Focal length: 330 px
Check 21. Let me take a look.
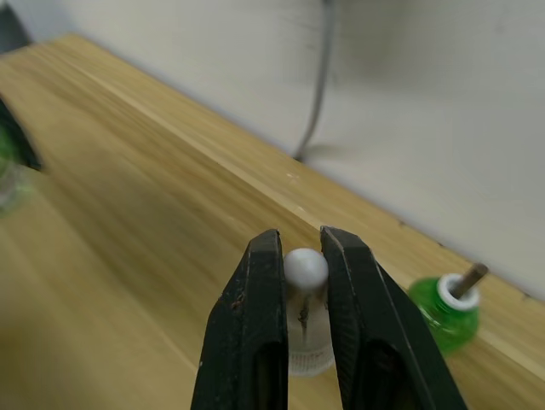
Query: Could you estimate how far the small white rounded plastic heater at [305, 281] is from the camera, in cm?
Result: about 8.2 cm
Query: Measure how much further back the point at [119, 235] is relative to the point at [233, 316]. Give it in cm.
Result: about 21.8 cm
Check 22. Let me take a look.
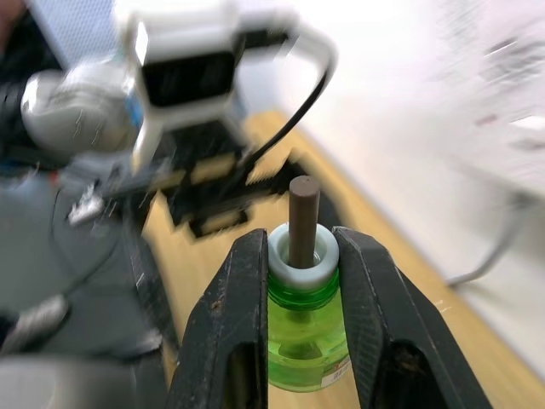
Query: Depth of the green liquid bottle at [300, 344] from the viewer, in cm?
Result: about 9.7 cm
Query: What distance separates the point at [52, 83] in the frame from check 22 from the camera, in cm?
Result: about 22.6 cm
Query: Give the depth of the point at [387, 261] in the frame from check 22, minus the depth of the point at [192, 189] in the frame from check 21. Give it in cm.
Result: -24.6 cm
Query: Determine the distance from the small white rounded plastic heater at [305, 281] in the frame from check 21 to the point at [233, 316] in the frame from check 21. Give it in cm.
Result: about 2.4 cm
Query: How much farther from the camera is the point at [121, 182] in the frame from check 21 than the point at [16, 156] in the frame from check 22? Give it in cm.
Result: 8.1 cm
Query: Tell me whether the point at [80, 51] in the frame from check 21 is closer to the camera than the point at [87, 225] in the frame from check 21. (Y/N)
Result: N
